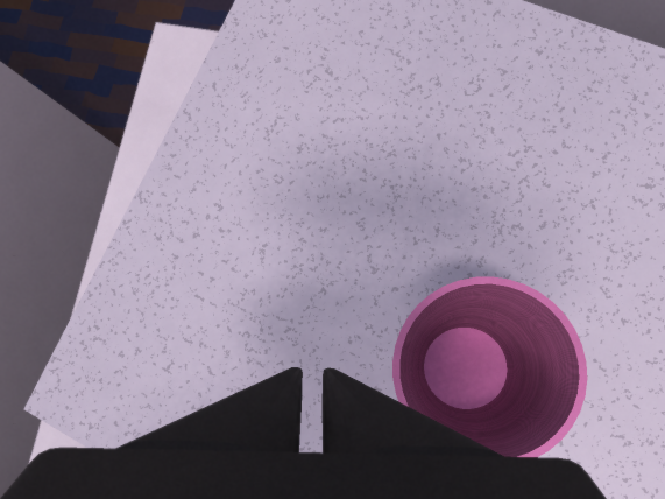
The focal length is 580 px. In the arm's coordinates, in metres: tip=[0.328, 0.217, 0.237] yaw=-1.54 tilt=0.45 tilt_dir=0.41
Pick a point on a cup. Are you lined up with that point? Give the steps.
Cup: pixel (493, 365)
Spot straight below the gripper: (377, 370)
Error right in the image ≈ 0.067 m
Error up in the image ≈ 0.005 m
Image right, in the arm's axes = (cos(yaw), sin(yaw)) = (cos(-1.54), sin(-1.54)) = (0.031, -1.000)
Image up, in the arm's axes = (-sin(yaw), cos(yaw)) = (1.000, 0.031)
Move = error right · image right + error up · image up = 0.067 · (0.031, -1.000) + 0.005 · (1.000, 0.031) = (0.007, -0.067) m
Target = tip + move = (0.328, 0.217) + (0.007, -0.067) = (0.335, 0.150) m
Length of the move = √(0.007² + (-0.067)²) = 0.067 m
Lined up (within 0.02 m)? 0.067 ≥ 0.02, so no
